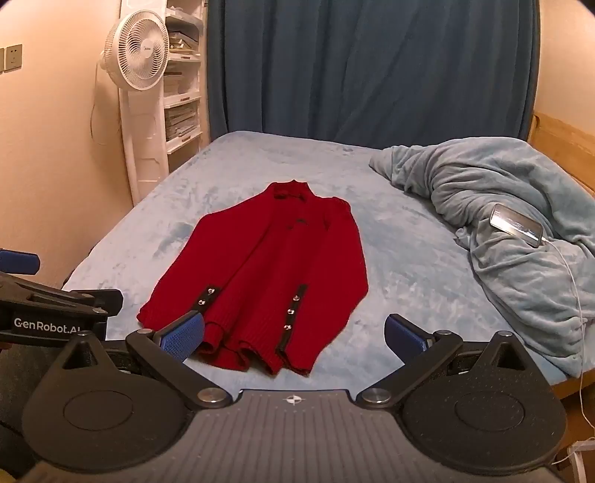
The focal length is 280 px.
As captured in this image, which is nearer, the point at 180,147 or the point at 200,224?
the point at 200,224

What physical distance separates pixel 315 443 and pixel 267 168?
1.13m

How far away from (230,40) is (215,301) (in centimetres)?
146.0

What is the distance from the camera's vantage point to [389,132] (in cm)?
145.4

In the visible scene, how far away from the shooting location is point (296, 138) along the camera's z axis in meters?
1.51

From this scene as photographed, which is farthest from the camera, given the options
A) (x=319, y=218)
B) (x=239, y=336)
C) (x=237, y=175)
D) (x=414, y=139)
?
(x=414, y=139)

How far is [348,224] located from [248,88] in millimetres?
1150

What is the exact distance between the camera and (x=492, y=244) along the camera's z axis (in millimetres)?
583

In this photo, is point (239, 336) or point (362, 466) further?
point (239, 336)

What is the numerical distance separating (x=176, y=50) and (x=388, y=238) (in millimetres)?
1307

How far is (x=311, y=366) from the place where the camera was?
405 mm

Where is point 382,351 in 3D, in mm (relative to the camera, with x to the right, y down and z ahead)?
(156, 177, 443)

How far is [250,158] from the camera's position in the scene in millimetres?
1179

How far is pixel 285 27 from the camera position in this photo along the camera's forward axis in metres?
1.14

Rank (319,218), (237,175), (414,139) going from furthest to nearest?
(414,139) > (237,175) > (319,218)

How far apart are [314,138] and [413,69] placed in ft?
2.41

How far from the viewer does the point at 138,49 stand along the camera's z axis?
0.68 m

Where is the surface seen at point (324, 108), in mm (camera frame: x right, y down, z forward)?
(179, -812, 1445)

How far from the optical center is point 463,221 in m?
0.76

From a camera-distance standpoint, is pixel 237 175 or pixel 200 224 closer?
pixel 200 224

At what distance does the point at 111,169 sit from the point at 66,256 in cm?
48.5

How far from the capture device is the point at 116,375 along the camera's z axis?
0.06 meters

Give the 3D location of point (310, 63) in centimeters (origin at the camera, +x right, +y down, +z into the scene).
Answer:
(9.5, -101.7, 126.5)
